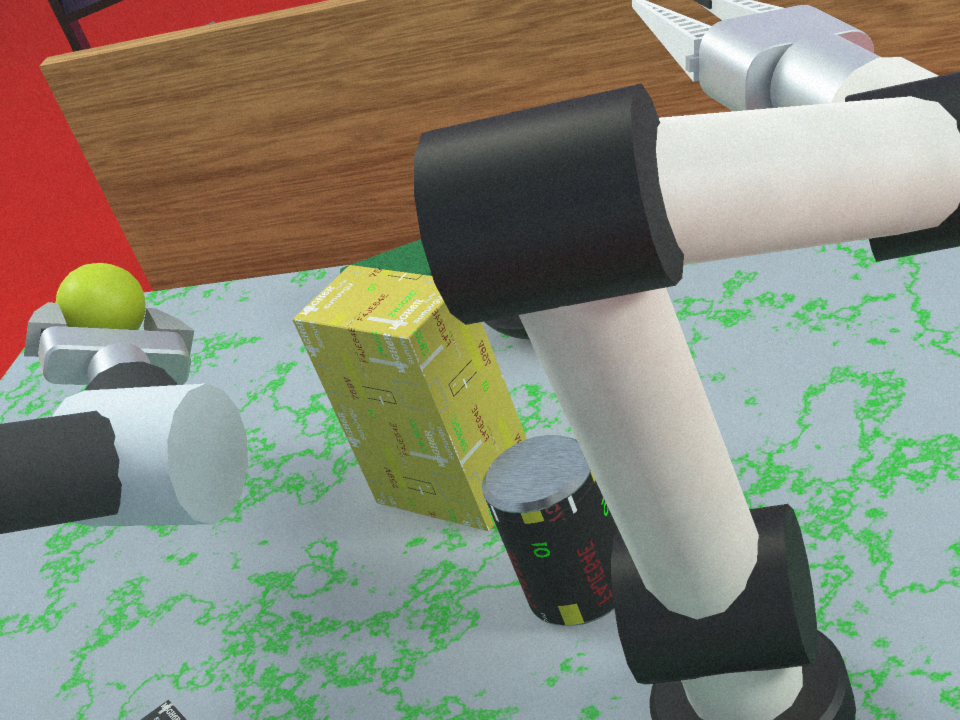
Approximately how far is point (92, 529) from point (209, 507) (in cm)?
27.2

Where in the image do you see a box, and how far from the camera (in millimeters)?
[411, 391], 1193 millimeters

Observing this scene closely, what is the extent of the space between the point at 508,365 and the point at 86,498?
0.398 m

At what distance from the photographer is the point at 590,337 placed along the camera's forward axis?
77.3 cm

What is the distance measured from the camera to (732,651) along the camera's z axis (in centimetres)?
93.0

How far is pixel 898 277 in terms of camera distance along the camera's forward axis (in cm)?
134.3

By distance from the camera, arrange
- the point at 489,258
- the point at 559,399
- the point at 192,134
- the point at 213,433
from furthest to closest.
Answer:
the point at 192,134
the point at 213,433
the point at 559,399
the point at 489,258

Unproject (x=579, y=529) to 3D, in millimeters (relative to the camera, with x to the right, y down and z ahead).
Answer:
(63, 108, 1097)

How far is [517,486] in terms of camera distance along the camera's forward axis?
3.608ft

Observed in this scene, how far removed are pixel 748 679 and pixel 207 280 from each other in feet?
3.612

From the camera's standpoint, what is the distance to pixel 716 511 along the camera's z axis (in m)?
0.875

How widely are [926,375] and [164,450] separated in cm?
53.8

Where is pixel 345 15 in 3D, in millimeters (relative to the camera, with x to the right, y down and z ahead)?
(-130, -333, 1670)

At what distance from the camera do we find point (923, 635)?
104.0 cm

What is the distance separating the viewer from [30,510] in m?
1.136

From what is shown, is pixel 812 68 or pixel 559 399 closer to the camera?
pixel 559 399

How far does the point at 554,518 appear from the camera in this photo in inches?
42.76

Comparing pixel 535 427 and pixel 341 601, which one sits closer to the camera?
pixel 341 601
